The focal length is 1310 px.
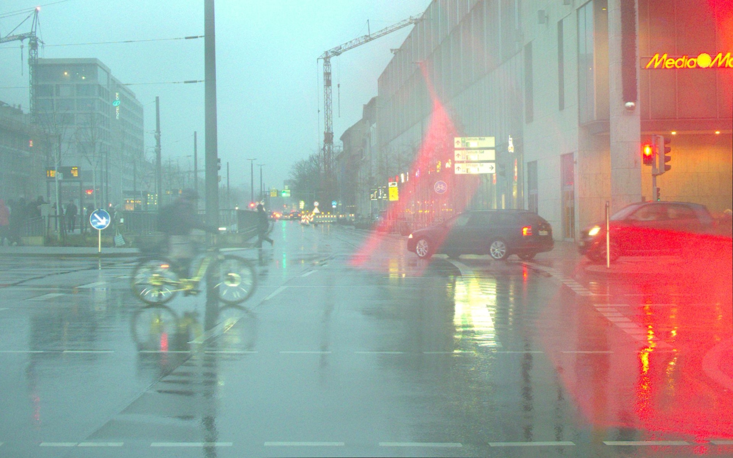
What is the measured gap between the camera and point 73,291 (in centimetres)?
3914

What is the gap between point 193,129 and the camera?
3957 centimetres

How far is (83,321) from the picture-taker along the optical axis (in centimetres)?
3915

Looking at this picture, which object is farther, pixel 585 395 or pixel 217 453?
pixel 585 395

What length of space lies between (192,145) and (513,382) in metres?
22.3

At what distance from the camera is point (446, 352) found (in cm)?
5659

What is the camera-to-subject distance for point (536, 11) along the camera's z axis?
6154 cm

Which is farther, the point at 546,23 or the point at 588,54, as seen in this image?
the point at 546,23

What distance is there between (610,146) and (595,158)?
0.78m

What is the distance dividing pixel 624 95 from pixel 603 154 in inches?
221

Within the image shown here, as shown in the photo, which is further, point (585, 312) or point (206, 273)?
point (585, 312)

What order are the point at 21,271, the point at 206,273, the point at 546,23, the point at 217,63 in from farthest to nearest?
the point at 546,23 → the point at 217,63 → the point at 21,271 → the point at 206,273

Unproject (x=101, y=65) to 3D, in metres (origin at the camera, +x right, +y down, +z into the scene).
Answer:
(-7.86, -4.73, 39.09)

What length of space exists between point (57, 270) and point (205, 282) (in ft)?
70.7

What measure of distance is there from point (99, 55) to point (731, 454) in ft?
109

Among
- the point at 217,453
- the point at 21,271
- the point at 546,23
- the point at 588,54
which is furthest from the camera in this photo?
the point at 546,23

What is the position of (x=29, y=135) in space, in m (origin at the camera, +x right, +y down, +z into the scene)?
(-9.94, -2.63, 38.89)

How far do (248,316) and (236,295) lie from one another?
0.34m

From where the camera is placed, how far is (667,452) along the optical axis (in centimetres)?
809

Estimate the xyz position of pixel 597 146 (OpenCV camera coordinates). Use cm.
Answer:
(907, -300, 5082)

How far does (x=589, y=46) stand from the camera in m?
50.8

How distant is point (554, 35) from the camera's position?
57275mm

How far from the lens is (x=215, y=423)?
29.3 ft
